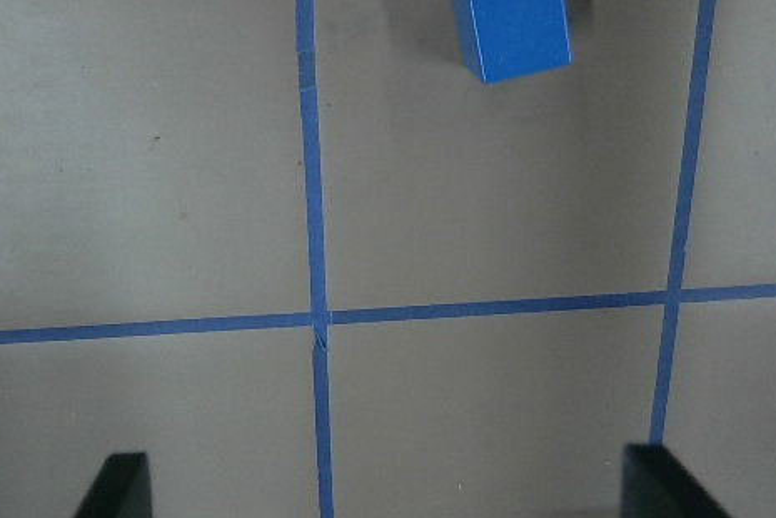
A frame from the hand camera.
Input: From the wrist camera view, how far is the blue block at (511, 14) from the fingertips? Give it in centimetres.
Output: Around 29.9cm to the blue block at (511, 14).
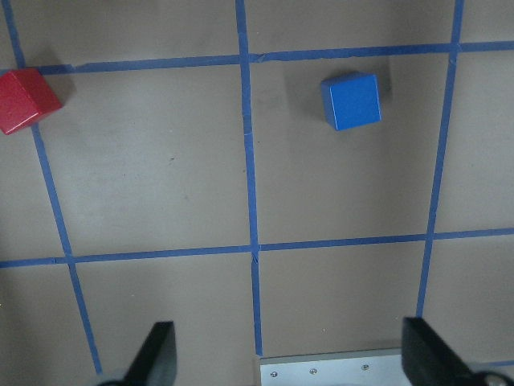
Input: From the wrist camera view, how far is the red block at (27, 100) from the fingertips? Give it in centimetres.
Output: Around 35.9cm to the red block at (27, 100).
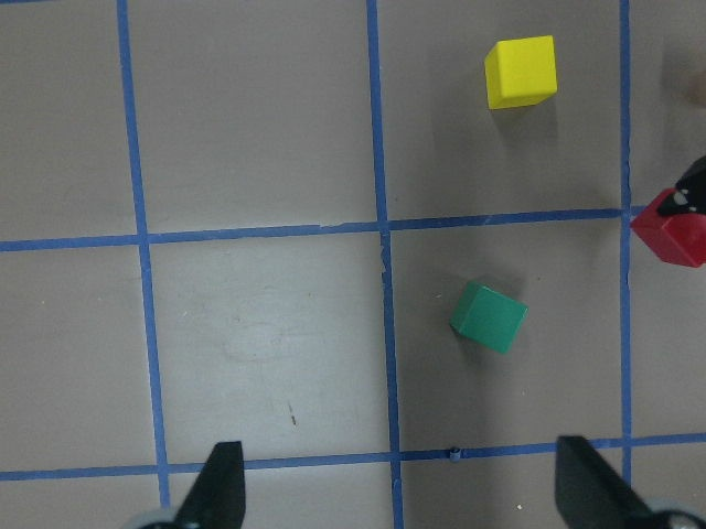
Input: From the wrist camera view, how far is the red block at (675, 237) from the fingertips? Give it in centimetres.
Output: Around 35.9cm to the red block at (675, 237).
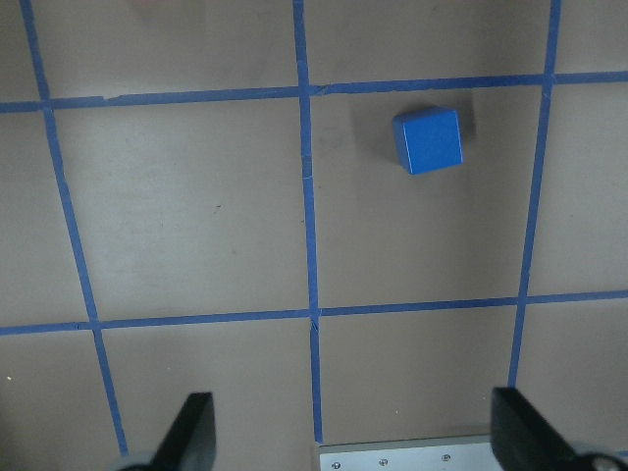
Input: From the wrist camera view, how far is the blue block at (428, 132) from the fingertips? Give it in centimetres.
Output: Around 29.9cm to the blue block at (428, 132).
